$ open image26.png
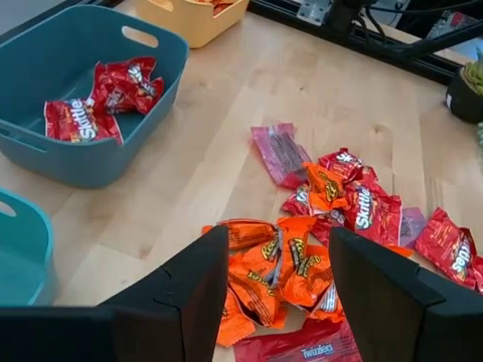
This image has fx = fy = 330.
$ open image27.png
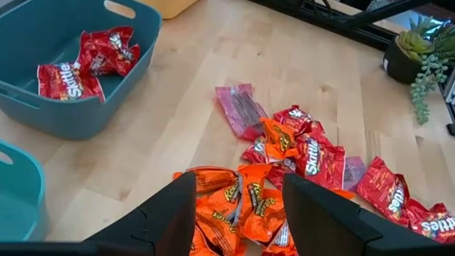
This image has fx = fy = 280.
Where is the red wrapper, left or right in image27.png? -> Right.
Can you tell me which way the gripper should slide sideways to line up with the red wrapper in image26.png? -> Right.
